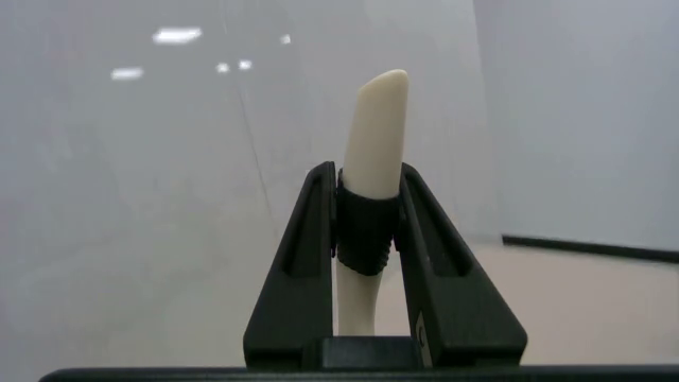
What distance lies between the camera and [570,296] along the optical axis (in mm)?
684

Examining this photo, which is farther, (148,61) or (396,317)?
(396,317)

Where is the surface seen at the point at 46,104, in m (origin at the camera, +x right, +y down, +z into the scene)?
(-0.335, -0.108, 0.390)

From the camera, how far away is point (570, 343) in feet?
1.865

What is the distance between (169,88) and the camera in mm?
490

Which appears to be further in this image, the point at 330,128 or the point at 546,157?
the point at 546,157

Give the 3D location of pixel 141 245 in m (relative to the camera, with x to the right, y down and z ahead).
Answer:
(-0.266, 0.065, 0.463)

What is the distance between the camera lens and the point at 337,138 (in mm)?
753

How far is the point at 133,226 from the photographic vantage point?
45.6 centimetres

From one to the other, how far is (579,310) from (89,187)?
0.826 meters

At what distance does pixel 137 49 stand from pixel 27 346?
0.383m

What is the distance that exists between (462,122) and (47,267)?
1132mm

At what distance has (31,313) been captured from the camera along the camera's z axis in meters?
0.379

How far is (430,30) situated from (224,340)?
1013 mm

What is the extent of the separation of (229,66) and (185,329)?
41.7 centimetres

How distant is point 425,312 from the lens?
0.072m

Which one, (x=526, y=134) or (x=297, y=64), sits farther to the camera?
(x=526, y=134)

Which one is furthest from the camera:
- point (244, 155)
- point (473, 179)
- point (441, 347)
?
point (473, 179)

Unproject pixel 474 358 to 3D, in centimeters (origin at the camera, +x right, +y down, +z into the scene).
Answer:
(2.5, 2.9, 6.1)

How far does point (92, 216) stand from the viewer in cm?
42.2

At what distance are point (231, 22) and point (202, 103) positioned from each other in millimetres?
153

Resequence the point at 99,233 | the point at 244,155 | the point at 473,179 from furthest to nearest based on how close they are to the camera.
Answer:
the point at 473,179 > the point at 244,155 > the point at 99,233

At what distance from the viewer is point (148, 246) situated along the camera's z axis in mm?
469
